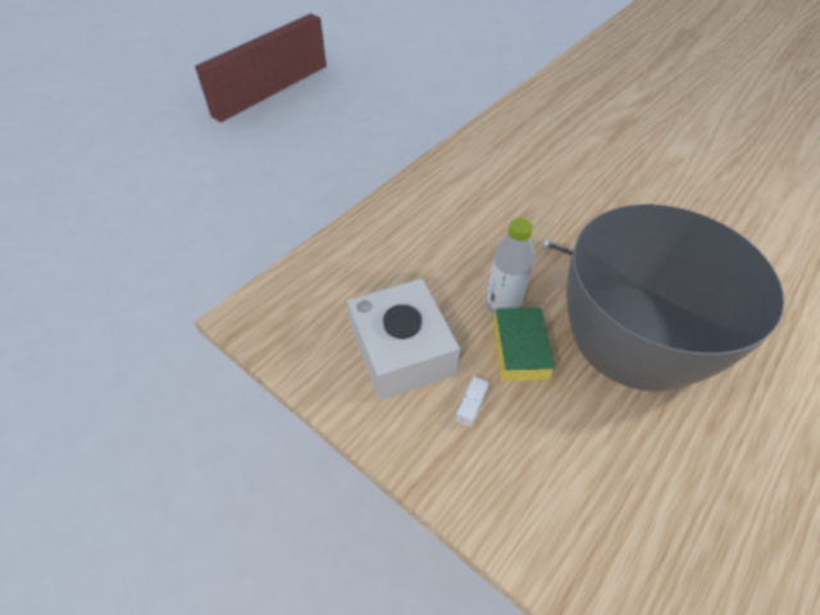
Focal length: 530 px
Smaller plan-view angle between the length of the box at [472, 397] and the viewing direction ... 25 deg
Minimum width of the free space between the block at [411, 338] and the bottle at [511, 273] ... 0.09 m
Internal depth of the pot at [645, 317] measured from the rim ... 0.14 m
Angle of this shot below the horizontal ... 52 deg
